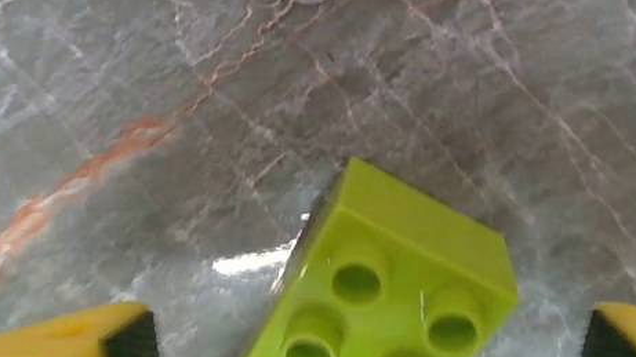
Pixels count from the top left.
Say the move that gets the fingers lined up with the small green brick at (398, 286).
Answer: right by 4mm / up by 15mm
